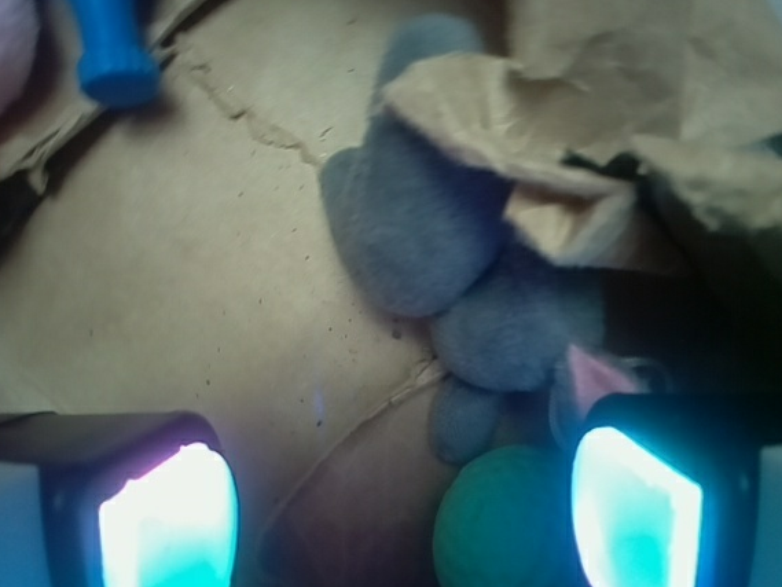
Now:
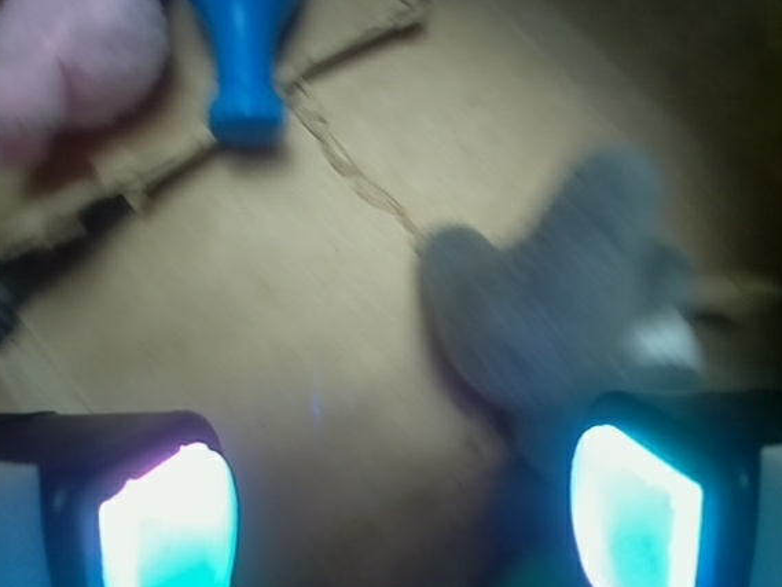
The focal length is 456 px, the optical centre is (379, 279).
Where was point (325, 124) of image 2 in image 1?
[206, 71]
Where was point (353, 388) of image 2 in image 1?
[280, 323]
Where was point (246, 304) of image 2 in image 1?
[163, 262]
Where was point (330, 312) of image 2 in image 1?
[245, 255]
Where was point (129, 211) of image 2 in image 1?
[35, 193]
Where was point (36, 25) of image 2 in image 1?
out of view
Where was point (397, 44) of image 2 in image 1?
out of view
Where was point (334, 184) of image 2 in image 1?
[227, 130]
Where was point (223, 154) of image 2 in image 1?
[116, 120]
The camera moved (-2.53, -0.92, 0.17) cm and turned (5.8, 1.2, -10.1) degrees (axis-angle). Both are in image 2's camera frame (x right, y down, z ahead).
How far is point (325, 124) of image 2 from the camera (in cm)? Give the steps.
Match in image 1: (206, 71)
Lens distortion: small
Without the rotation = (206, 71) rotated by (-5.8, -1.2, 10.1) degrees = (237, 97)
Parallax in x = 237 − 325 = -88 px
Pixels from centre = 237 − 379 = -142 px
Depth = (focal length × move right − pixels from centre × move ahead) ÷ parallax = (456 × (-2.53) − (-142) × 0.17) ÷ (-88) = (-1153.68 − (-24.14)) ÷ (-88) = -1129.54 ÷ (-88) = 12.8 cm
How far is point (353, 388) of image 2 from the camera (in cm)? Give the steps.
Match in image 1: (280, 323)
Lens distortion: small
Without the rotation = (280, 323) rotated by (-5.8, -1.2, 10.1) degrees = (258, 351)
Parallax in x = 258 − 353 = -95 px
Pixels from centre = 258 − 379 = -121 px
Depth = (focal length × move right − pixels from centre × move ahead) ÷ parallax = (456 × (-2.53) − (-121) × 0.17) ÷ (-95) = (-1153.68 − (-20.57)) ÷ (-95) = -1133.11 ÷ (-95) = 11.9 cm
